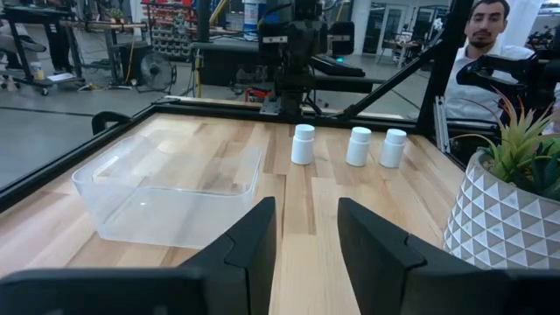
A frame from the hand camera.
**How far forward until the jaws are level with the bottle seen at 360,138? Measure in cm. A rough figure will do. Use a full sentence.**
The bottle seen at 360,138 lies ahead of the gripper tips, along the gripper axis, by 42 cm.

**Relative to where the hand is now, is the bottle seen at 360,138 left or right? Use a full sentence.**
To line up with the bottle seen at 360,138, the gripper must shift right.

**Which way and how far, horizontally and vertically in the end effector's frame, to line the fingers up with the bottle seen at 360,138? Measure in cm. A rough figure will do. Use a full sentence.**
In the gripper frame, pointing the fingers straight at the bottle seen at 360,138 calls for a shift of 13 cm to the right and 9 cm down.

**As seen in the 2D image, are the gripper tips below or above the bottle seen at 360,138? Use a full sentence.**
In the 2D image, the gripper tips are below the bottle seen at 360,138.

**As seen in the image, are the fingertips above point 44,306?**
Yes.

